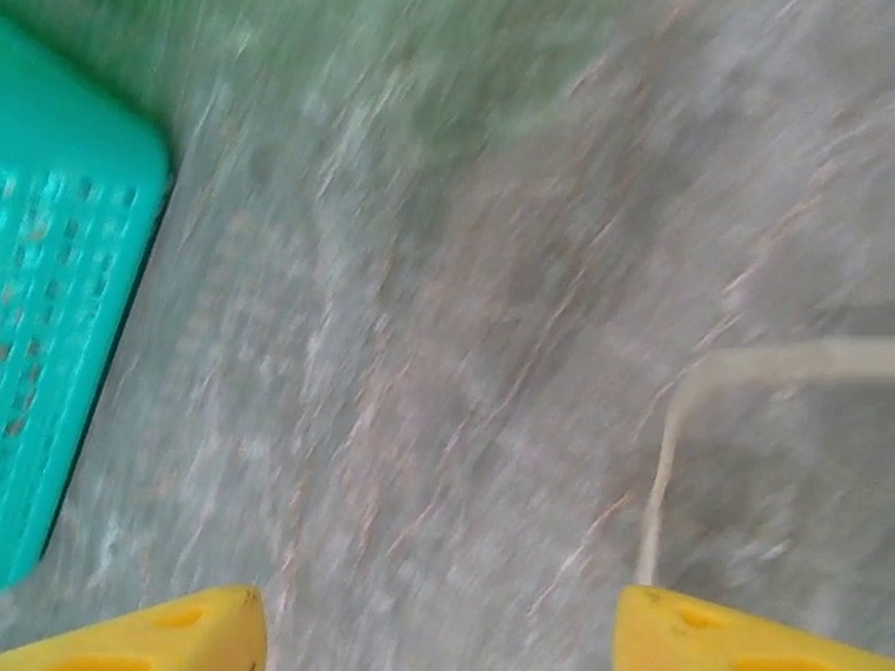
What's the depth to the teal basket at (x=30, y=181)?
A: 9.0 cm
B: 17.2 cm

B: 17.2 cm

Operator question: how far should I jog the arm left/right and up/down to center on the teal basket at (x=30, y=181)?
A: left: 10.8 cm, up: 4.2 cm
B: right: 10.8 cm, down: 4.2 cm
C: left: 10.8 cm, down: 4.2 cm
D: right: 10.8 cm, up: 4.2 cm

A: left: 10.8 cm, up: 4.2 cm

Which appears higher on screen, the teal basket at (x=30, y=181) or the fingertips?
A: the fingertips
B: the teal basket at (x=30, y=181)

B: the teal basket at (x=30, y=181)

